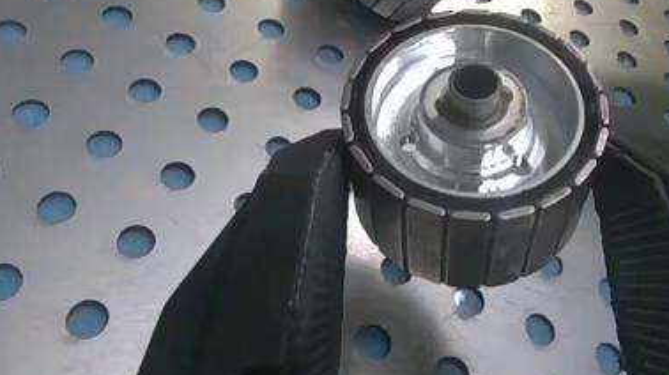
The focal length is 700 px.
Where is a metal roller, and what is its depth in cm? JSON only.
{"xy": [473, 114], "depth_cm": 9.4}
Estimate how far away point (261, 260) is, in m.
0.071
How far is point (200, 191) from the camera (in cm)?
13.0
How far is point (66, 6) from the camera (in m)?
0.148
